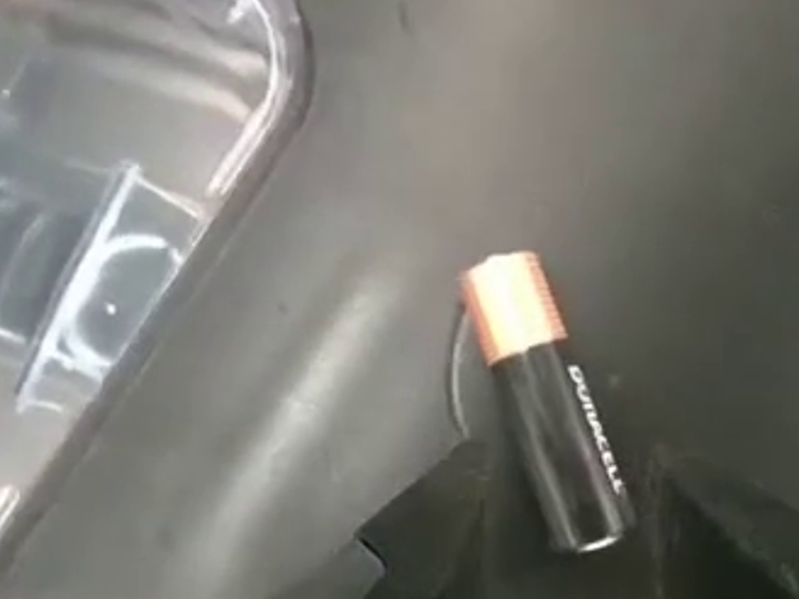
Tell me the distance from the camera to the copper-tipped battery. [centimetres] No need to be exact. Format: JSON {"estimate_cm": 13}
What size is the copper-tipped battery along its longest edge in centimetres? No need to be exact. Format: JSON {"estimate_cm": 5}
